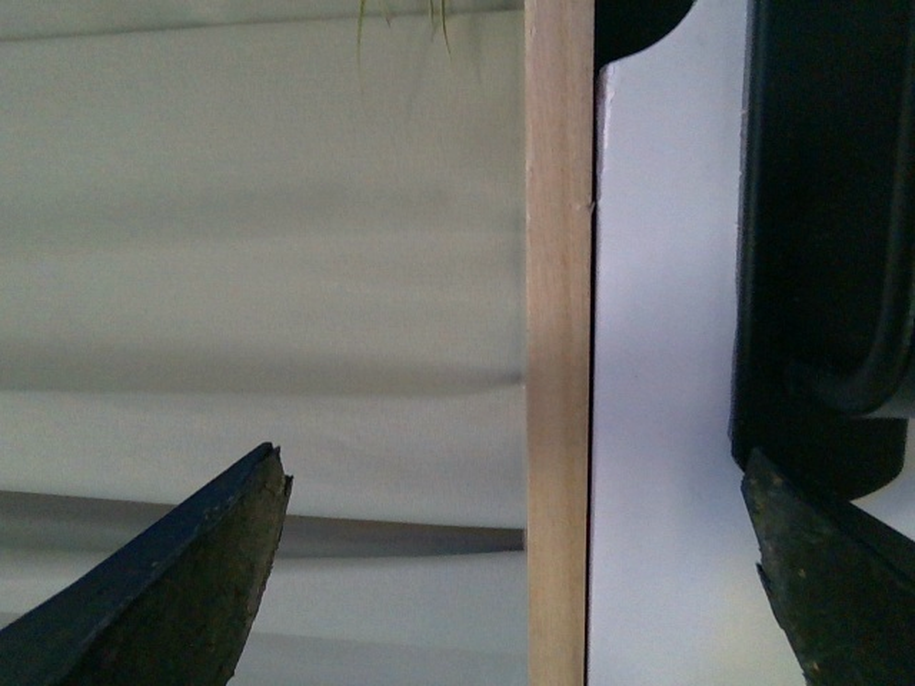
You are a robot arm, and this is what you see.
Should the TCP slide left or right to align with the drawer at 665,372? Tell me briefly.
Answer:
Should be right.
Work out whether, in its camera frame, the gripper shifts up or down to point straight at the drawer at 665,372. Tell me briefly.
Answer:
Up, in its own frame.
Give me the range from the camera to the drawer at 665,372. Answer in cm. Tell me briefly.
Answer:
Estimated at 9.8 centimeters.
